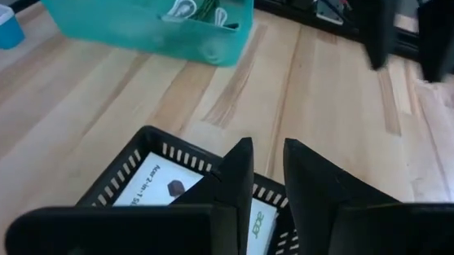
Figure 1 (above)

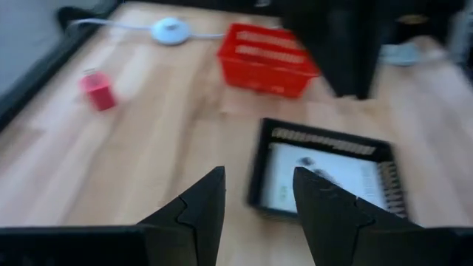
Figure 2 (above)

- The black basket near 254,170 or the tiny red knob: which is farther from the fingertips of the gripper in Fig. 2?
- The tiny red knob.
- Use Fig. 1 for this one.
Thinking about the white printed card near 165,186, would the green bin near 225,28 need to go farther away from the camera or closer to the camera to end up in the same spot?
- Closer.
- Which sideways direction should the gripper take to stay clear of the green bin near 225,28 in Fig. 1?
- Right.
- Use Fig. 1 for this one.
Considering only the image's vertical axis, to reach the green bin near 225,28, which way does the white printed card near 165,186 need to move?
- Up.
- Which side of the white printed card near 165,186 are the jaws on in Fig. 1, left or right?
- Right.
